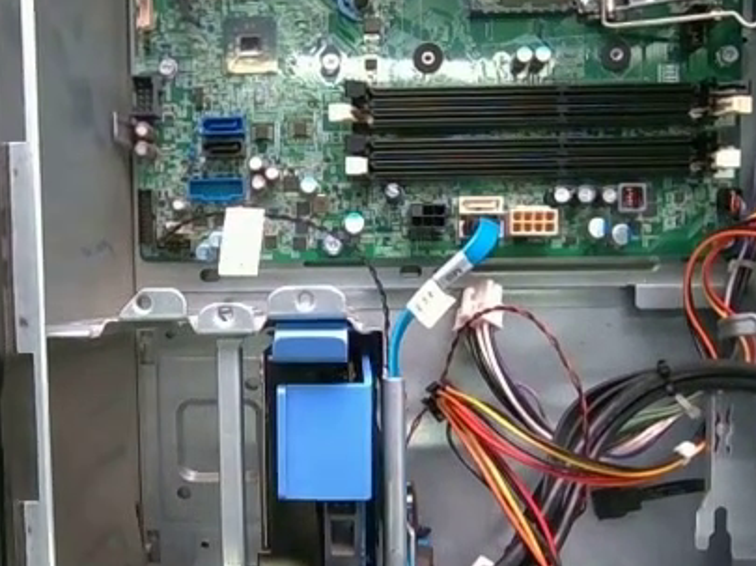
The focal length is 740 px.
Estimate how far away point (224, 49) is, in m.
0.30
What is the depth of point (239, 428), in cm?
16.9
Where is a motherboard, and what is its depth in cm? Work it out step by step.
Location: (381, 62)
Opposite edges: (133, 70), (740, 70)
Size in pixels = 740 − 133 = 607 px
Actual size ≈ 24.3 cm
Distance from the camera = focal length × actual size / size in pixels = 740 × 24.3 / 607 = 29.6 cm
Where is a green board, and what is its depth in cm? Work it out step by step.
Location: (277, 10)
Opposite edges: (135, 69), (740, 69)
Size in pixels = 740 − 135 = 605 px
Actual size ≈ 24.2 cm
Distance from the camera = focal length × actual size / size in pixels = 740 × 24.2 / 605 = 29.6 cm
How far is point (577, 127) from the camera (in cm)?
29.1
